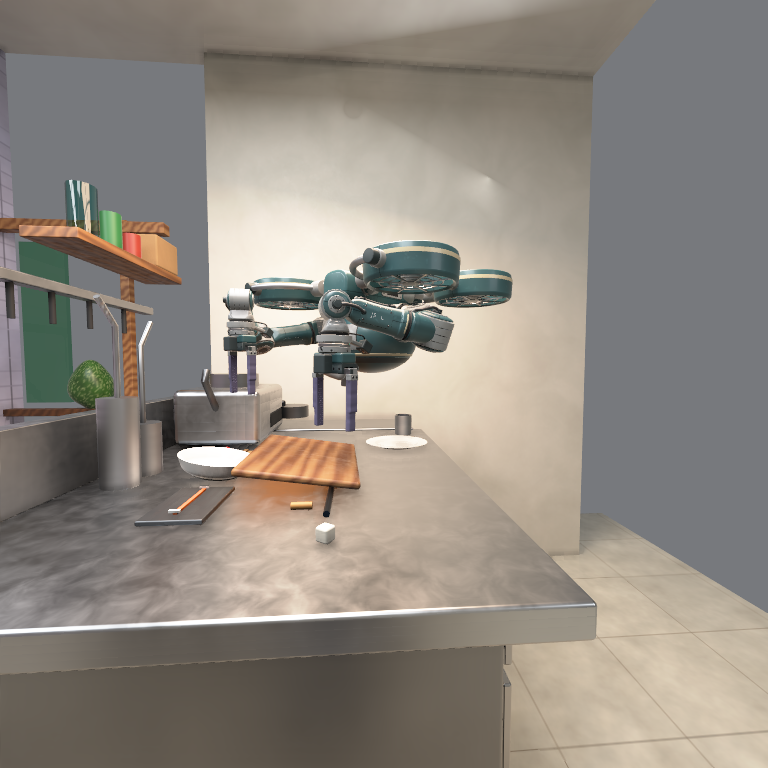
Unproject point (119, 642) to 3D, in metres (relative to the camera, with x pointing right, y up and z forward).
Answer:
(-0.347, -0.340, 0.486)

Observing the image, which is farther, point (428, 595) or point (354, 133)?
point (354, 133)

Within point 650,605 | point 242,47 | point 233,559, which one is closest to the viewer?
point 233,559

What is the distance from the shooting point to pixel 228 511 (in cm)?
86.6

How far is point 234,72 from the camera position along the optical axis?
2.102 m

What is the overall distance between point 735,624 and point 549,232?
225.2 centimetres

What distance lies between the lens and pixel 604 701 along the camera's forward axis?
4.484 feet

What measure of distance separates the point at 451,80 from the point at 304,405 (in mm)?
2100

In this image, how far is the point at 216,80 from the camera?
6.881 ft

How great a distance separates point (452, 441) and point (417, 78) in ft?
7.144

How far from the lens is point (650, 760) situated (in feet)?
3.816

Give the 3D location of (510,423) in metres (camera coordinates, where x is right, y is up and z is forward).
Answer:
(0.799, -0.249, 2.335)

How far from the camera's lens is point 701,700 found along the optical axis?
1371 millimetres

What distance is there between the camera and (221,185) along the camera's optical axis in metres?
2.129

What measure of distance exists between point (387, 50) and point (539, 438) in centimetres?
243.6

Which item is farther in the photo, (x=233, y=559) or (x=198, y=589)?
(x=233, y=559)

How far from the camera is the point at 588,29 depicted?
1.941 meters

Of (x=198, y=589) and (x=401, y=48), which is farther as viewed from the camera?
(x=401, y=48)

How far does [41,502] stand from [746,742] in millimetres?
2243

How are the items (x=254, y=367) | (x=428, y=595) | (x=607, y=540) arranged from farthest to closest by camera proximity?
(x=607, y=540)
(x=254, y=367)
(x=428, y=595)

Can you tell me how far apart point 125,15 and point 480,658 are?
3.013 m

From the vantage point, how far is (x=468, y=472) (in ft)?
7.650

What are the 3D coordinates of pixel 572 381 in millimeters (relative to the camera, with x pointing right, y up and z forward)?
(1199, 16, 2351)
